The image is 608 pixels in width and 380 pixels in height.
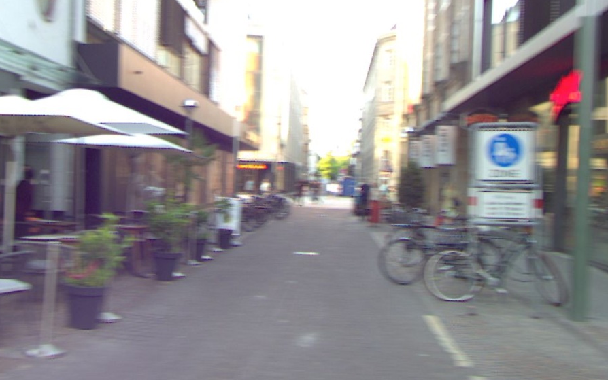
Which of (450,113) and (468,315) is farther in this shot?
(450,113)

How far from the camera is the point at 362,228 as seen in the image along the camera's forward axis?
2182 cm

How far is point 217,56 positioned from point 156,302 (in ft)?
96.7

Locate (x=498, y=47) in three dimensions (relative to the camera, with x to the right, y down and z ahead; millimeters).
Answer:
(5586, -4027, 21134)

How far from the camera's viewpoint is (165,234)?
9946 millimetres

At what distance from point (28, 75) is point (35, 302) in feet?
24.9

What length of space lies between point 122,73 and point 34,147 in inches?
110

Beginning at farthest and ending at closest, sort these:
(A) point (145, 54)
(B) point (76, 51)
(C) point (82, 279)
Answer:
(A) point (145, 54) > (B) point (76, 51) > (C) point (82, 279)

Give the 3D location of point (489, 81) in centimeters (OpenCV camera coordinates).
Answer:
(460, -267, 1827)

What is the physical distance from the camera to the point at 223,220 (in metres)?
16.8

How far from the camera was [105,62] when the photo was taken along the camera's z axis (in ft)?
51.5

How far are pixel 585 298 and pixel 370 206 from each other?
56.6 ft

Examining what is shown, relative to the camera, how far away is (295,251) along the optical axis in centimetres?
1480

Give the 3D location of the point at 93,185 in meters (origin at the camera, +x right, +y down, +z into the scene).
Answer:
(-5.86, -0.11, 17.97)

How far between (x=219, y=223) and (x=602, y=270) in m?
7.70

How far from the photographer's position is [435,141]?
89.1 feet

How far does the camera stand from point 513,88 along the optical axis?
19.4 meters

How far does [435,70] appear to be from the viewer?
36166 millimetres

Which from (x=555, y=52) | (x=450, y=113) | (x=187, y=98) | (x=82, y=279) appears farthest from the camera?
(x=450, y=113)

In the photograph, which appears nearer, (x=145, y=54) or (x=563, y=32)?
(x=563, y=32)

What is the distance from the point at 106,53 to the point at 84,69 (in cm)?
65

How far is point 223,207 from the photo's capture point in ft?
53.3
